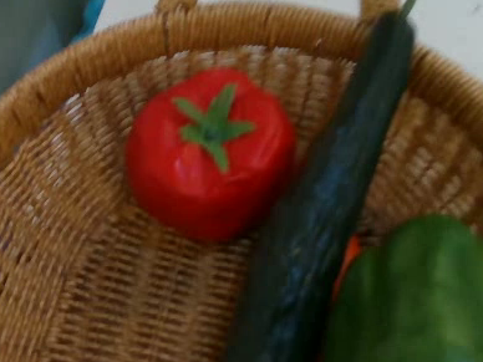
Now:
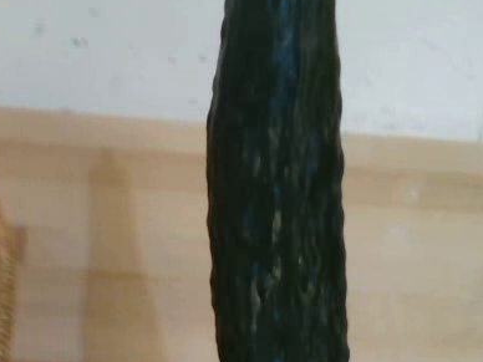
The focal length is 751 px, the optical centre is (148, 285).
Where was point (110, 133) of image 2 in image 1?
out of view
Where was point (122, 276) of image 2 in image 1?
out of view
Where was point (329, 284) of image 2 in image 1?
out of view
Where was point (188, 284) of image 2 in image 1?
out of view
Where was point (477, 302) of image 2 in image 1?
out of view
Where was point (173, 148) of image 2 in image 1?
out of view
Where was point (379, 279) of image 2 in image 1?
out of view
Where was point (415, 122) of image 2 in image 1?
out of view
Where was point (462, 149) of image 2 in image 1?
out of view
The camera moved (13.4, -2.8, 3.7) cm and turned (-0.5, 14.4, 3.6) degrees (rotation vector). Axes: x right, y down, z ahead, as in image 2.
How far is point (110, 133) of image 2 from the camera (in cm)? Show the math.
Same point in image 1: out of view, so can't triangulate
Depth by eye ≈ 40.7 cm
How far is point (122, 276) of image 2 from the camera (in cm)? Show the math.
Same point in image 1: out of view, so can't triangulate
Depth by eye ≈ 36.9 cm
